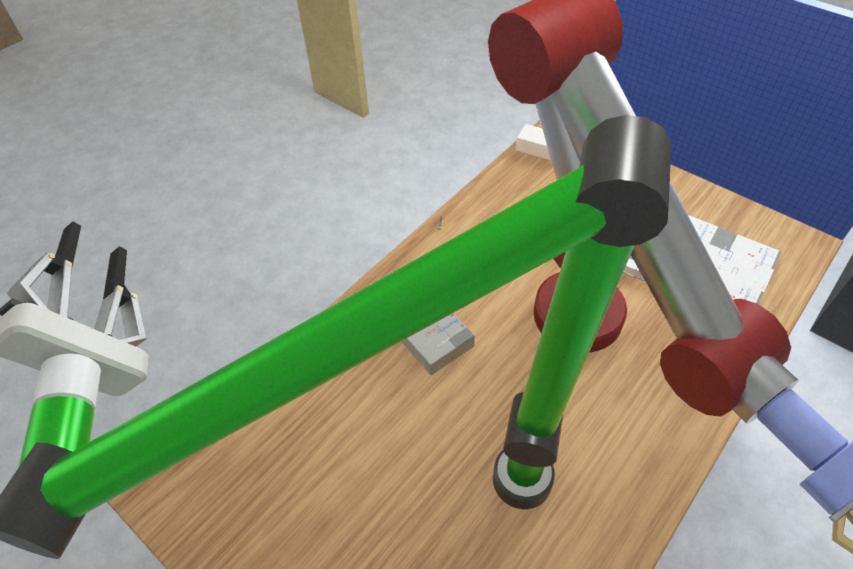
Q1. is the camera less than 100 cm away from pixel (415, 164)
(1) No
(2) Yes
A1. (1) No

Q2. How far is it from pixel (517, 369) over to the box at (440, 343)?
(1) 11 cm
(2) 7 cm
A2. (1) 11 cm

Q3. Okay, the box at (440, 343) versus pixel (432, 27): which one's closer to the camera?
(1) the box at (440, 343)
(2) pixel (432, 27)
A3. (1) the box at (440, 343)

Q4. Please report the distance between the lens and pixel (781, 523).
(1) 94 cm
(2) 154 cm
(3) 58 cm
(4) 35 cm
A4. (2) 154 cm

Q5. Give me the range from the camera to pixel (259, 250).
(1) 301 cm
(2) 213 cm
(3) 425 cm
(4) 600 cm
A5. (2) 213 cm

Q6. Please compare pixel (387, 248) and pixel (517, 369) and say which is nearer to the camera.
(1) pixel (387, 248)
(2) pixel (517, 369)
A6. (2) pixel (517, 369)

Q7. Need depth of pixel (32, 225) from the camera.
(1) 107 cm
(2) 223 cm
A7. (2) 223 cm

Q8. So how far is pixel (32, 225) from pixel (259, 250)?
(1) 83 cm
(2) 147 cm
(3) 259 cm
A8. (1) 83 cm

